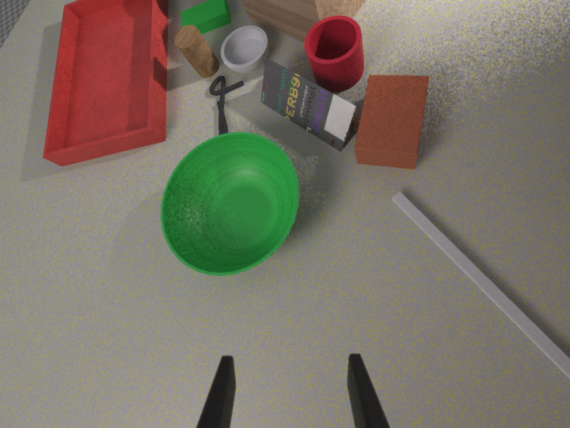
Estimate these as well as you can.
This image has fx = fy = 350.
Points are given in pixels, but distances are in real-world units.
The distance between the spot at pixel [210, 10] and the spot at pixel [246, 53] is 8.6 centimeters.
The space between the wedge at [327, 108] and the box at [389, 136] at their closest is 0.5 centimeters.
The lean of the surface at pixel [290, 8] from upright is 0°.
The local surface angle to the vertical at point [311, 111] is 37°.
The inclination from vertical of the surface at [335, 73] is 1°.
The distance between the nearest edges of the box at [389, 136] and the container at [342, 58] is 2.2 centimeters.
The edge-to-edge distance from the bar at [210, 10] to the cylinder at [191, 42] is 4.3 centimeters.
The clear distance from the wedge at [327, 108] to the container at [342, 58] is 1.8 centimeters.
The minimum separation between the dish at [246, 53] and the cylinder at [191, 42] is 1.0 centimeters.
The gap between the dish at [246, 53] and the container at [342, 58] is 6.1 centimeters.
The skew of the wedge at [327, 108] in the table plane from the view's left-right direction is 40°.
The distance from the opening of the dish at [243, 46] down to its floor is 1.4 centimeters.
